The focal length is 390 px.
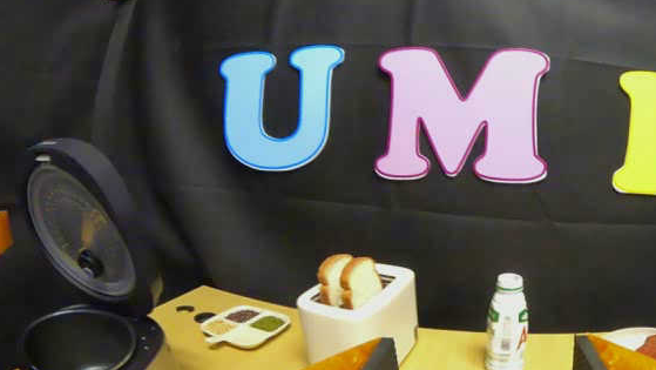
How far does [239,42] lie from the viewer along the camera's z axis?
87.8 cm

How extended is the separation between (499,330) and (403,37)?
0.700 metres

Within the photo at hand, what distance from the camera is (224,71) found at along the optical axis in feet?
2.938

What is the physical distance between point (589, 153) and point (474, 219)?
0.993 ft

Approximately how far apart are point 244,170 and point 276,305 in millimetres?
362

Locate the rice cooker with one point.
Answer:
(92,358)

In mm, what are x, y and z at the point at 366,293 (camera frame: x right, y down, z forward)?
(51, 189, 565)

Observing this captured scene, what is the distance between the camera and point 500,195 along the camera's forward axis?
0.725 meters

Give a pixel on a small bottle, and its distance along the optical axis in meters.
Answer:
[506,325], 0.481 meters

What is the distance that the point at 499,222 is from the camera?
2.397ft

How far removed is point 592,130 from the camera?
2.096 ft

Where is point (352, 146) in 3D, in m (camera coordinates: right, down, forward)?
(0.053, -0.096, 0.829)

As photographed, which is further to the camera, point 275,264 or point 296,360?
point 275,264

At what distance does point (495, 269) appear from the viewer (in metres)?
0.742

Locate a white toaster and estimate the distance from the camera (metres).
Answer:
(358, 305), 0.540 metres

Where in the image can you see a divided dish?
(247, 323)

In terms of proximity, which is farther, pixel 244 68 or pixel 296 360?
pixel 244 68

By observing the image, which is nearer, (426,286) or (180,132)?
(426,286)

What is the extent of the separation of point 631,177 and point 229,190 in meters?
0.944

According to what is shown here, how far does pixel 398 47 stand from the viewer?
0.780m

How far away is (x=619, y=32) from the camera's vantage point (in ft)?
1.939
